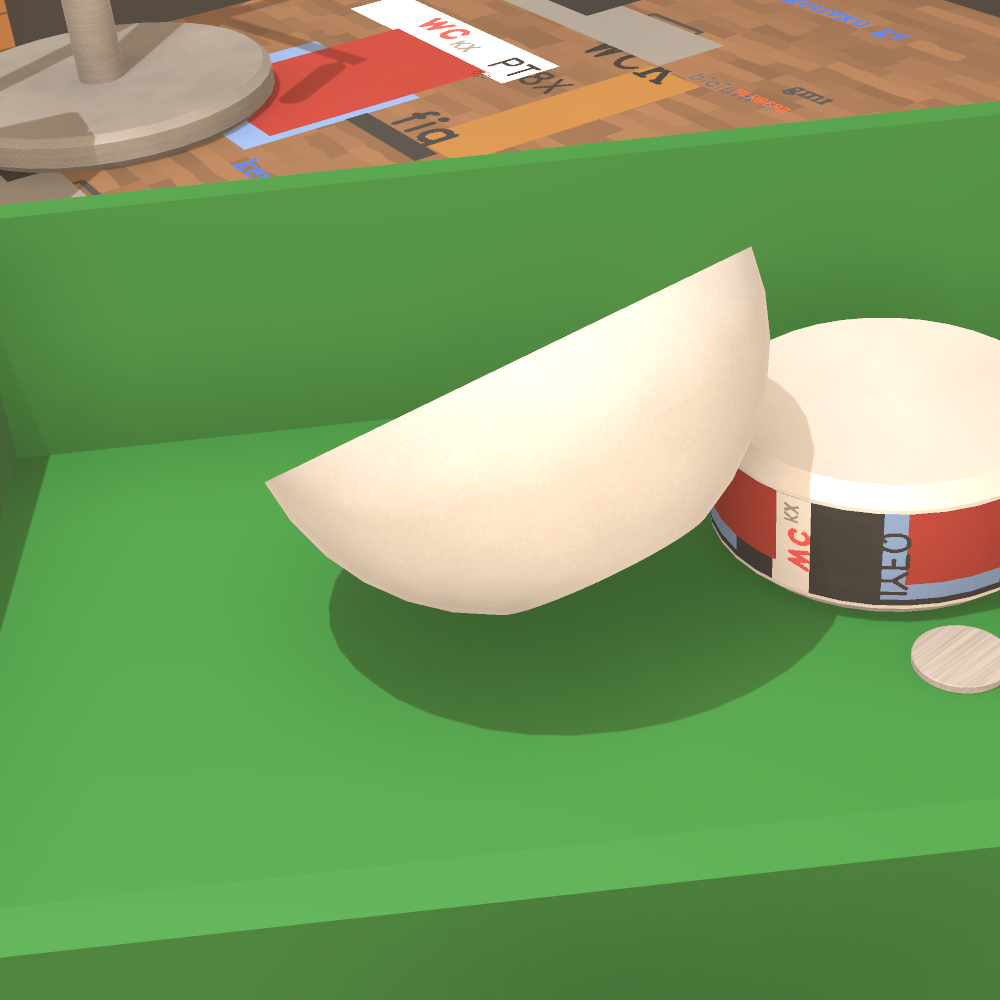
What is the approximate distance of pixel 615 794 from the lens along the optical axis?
34.5 centimetres

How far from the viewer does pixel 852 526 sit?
14.62 inches

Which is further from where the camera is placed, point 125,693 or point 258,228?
point 258,228

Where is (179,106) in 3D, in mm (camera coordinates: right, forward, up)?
(-127, 667, 156)

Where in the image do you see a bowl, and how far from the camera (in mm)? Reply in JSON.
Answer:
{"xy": [552, 456], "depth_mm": 320}

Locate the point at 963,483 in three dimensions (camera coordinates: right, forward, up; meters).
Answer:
(0.101, 0.367, 0.004)

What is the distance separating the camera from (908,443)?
0.380 meters

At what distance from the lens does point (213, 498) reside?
0.449m

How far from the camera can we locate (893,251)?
1.503 feet

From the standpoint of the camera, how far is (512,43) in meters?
0.739

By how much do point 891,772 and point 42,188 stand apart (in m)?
0.431

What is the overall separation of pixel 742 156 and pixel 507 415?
0.513 feet

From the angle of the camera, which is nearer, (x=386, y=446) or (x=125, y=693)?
(x=386, y=446)

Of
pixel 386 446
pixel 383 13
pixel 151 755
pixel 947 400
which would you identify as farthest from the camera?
pixel 383 13

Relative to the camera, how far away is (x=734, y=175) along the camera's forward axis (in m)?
0.443

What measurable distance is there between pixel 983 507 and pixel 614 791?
10.3 cm

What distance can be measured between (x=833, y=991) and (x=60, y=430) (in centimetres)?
29.8

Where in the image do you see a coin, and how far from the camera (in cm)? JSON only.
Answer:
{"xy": [958, 659], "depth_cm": 36.8}

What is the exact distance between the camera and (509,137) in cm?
65.0
